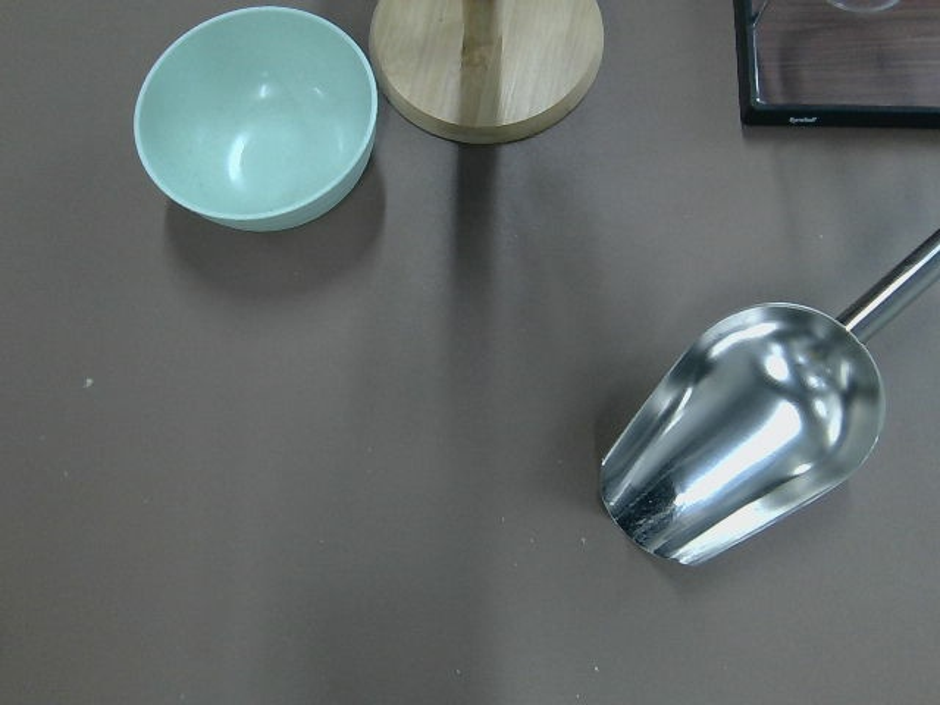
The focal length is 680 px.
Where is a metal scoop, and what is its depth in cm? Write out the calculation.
Pixel: (768, 411)
Opposite edges: (740, 312), (838, 484)
Size in pixels = sqrt((838 - 740)^2 + (484 - 312)^2) = 198 px
Physical size: about 9.6 cm
Depth = focal length * physical size / size in pixels = 680 * 9.6 / 198 = 33.0 cm
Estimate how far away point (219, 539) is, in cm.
37.0
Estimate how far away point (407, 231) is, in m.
0.411
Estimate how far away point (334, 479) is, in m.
0.376
